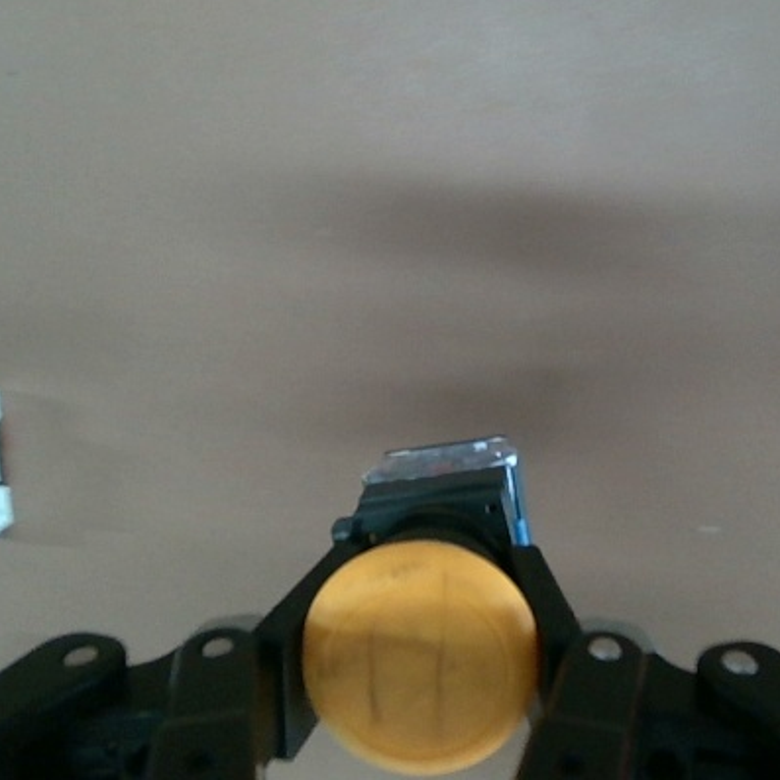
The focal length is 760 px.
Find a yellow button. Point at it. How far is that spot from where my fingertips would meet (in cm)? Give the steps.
Where the fingertips would meet: pixel (440, 588), depth ~ 16.4 cm
Yellow button: pixel (421, 633), depth ~ 12.2 cm
Forward = object depth - fingertip depth = 12.2 - 16.4 = -4.2 cm
Right of the fingertips ~ 0.0 cm
Down from the fingertips ~ -0.8 cm
Straight-line distance = sqrt(forward**2 + right**2 + down**2) = sqrt((-4.2)**2 + 0.0**2 + (-0.8)**2) = 4.3 cm
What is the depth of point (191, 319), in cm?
35.4
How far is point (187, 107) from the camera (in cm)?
33.1
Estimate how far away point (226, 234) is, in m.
0.343
